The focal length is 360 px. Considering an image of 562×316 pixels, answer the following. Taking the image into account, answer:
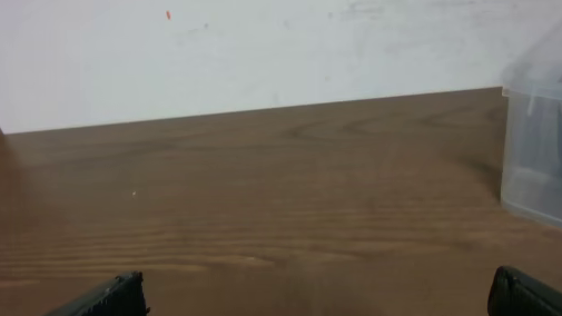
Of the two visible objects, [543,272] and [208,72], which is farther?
[208,72]

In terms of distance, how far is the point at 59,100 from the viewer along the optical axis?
2.131ft

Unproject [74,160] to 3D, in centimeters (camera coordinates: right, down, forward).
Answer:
(-30.6, 0.4, 55.9)

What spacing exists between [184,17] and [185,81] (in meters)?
0.103

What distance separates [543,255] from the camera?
0.284 m

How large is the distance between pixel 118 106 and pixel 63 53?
0.111 meters

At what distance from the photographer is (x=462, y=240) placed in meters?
0.311

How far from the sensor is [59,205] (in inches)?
18.07

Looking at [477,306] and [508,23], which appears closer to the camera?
[477,306]

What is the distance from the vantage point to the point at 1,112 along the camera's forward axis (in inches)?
26.36

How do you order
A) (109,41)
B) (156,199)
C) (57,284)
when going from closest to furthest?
(57,284) < (156,199) < (109,41)

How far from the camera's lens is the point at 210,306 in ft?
0.967

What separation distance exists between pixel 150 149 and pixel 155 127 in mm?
84

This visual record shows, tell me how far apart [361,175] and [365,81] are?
0.232 m

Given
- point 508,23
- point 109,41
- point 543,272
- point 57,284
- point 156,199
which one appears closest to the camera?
point 543,272

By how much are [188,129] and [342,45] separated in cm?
28.0

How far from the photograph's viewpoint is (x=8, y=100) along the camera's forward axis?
65.6 centimetres

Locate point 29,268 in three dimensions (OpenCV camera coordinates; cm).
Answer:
(-24.3, 10.7, 36.7)

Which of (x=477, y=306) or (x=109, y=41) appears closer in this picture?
(x=477, y=306)

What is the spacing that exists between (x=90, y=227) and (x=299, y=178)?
238 millimetres

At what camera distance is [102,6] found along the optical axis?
0.563 meters

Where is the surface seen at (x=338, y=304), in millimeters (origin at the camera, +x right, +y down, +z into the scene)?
(45, 114, 277)

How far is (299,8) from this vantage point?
21.36 inches
